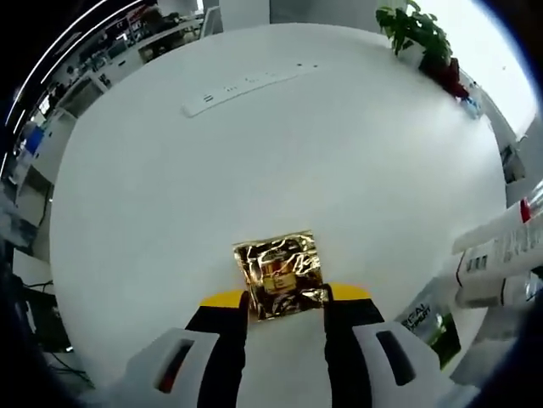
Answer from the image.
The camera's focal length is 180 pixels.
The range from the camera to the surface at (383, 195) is 169 mm.
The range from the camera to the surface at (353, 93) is 247 mm.
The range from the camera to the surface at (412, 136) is 211 mm.
